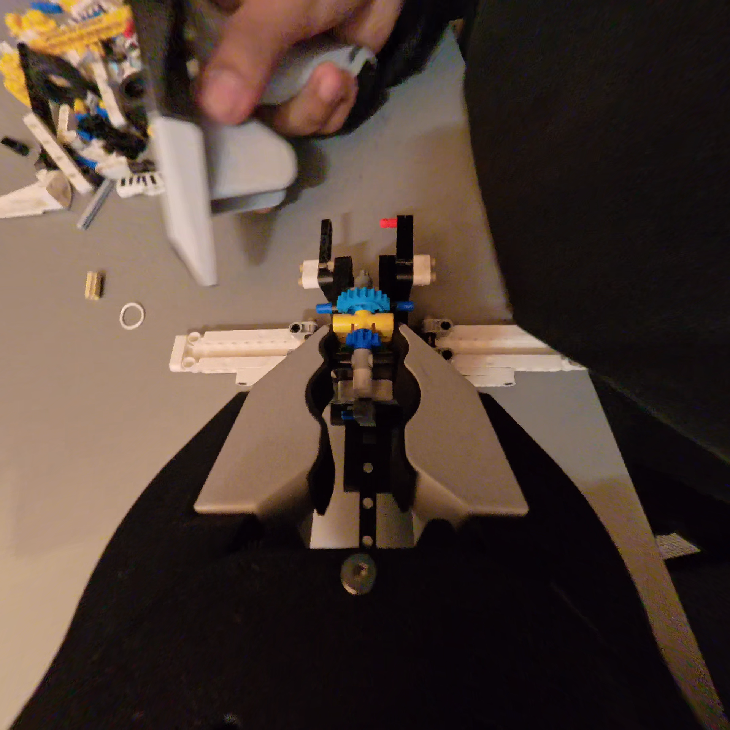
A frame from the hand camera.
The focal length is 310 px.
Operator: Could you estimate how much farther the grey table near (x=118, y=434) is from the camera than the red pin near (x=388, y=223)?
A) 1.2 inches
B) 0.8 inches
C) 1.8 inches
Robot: A
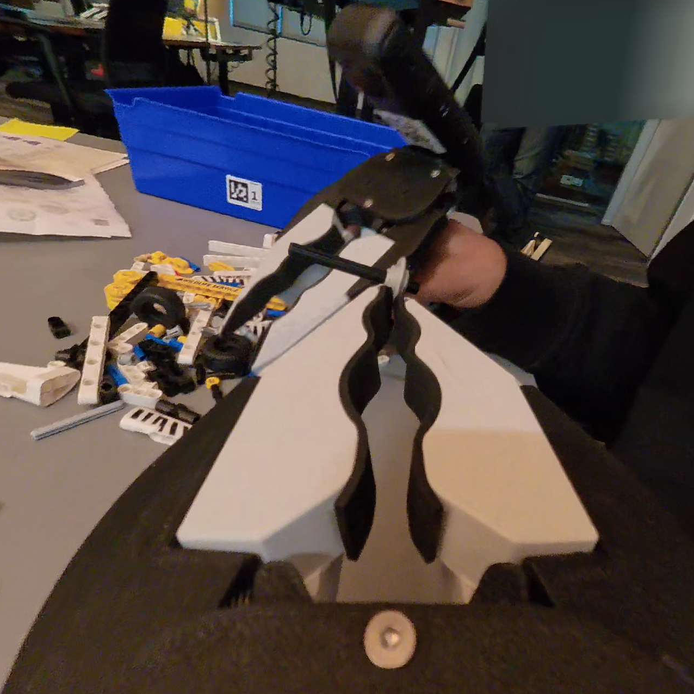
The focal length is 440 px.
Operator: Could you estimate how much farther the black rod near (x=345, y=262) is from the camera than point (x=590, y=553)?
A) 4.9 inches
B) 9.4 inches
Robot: A
